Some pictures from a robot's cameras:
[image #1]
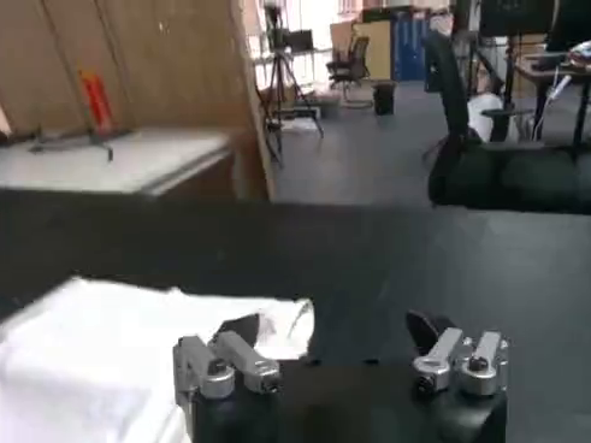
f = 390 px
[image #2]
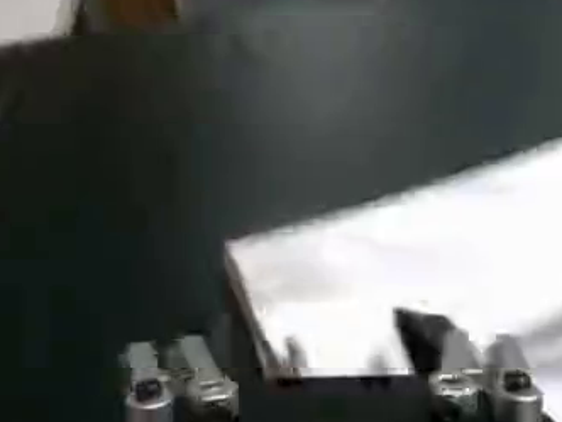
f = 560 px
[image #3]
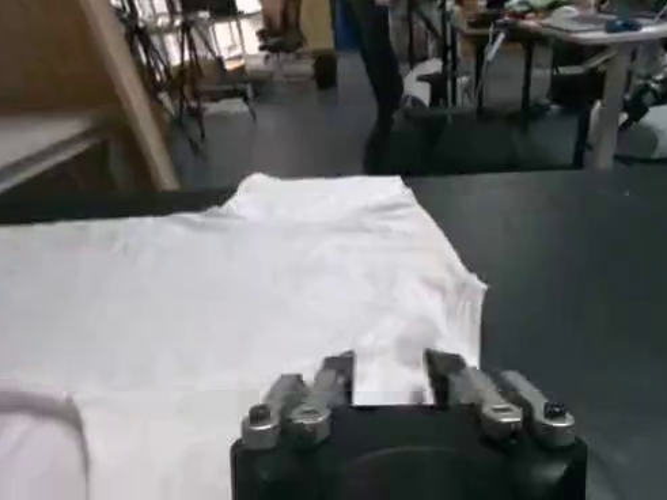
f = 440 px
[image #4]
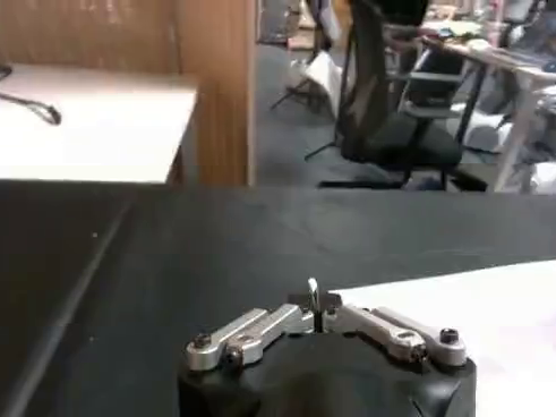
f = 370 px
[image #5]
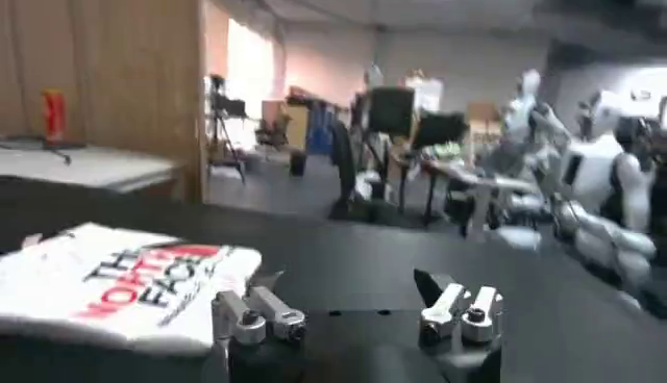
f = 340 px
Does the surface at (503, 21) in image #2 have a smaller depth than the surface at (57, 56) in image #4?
yes
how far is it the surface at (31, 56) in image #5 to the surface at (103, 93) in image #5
~0.38 m
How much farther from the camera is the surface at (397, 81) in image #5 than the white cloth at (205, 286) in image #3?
6.25 m
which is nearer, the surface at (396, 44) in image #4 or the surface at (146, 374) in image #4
the surface at (146, 374) in image #4
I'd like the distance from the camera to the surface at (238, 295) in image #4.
~0.35 m
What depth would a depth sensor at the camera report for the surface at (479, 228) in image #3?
~0.40 m
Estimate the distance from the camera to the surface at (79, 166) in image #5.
~1.15 m
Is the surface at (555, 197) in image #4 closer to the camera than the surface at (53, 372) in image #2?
no
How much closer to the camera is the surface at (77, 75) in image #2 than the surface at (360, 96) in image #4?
1.12 m
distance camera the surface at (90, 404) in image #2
~0.27 m
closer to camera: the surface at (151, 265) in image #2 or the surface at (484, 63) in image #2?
the surface at (151, 265) in image #2
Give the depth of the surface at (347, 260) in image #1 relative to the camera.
~0.47 m
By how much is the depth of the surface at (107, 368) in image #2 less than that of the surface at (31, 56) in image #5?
1.28 m
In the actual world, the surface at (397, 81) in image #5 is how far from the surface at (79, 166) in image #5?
~6.23 m
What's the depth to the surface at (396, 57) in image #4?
~2.12 m
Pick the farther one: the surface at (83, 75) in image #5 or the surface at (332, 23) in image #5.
the surface at (332, 23) in image #5
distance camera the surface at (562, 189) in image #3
~0.44 m
